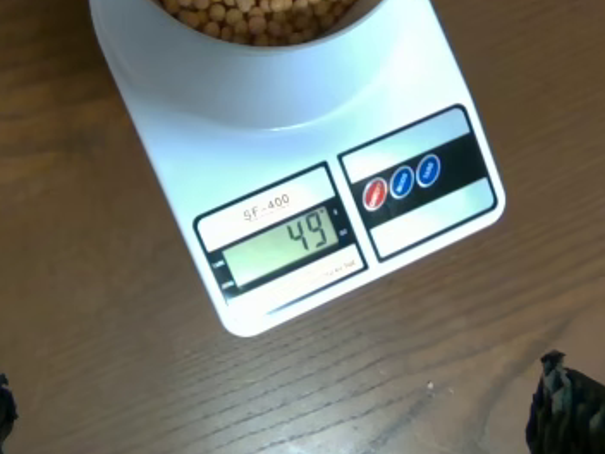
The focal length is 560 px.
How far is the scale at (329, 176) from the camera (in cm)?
26.4
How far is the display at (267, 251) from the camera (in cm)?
26.0
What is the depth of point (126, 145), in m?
0.269
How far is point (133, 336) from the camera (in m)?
0.266
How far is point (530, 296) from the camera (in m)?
0.291
